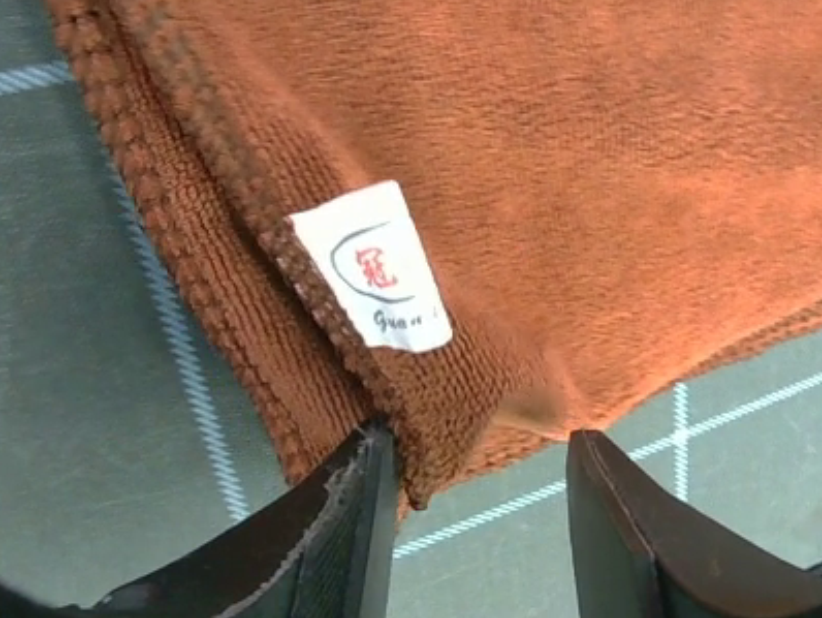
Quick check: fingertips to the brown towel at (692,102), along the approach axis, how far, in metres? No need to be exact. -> 0.06 metres from the fingertips.
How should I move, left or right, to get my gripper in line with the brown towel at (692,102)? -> Right, as far as I can tell.
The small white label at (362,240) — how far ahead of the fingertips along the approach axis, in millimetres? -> 18 millimetres ahead.
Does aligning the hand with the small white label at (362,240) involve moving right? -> No.
